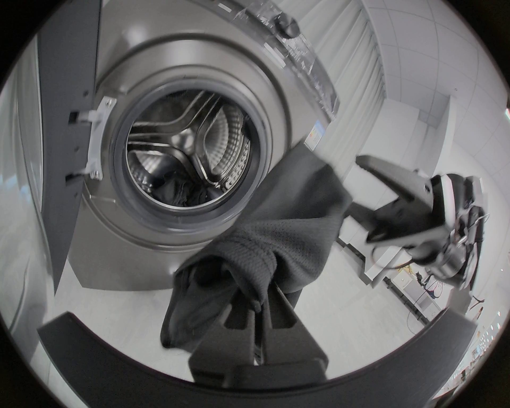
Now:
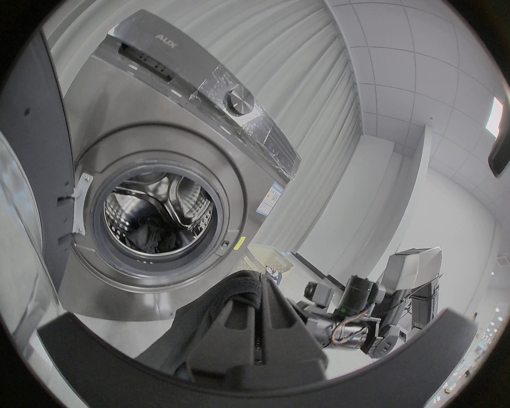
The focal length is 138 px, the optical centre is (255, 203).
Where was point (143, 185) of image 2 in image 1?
[167, 136]
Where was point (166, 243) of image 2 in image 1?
[195, 198]
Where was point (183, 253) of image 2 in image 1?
[217, 204]
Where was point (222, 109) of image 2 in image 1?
[270, 29]
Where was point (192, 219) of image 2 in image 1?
[219, 176]
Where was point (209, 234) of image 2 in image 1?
[247, 179]
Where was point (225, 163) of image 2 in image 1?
[271, 88]
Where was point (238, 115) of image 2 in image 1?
[285, 38]
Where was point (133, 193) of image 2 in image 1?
[156, 147]
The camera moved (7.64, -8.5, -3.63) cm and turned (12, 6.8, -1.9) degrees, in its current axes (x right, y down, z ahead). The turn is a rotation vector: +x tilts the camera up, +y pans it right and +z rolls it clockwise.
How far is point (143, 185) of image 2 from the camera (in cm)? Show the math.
In image 1: (167, 136)
Lens distortion: too large to triangulate
Depth by eye ≈ 42.7 cm
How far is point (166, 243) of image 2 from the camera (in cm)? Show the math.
In image 1: (195, 198)
Lens distortion: too large to triangulate
Depth by eye ≈ 44.5 cm
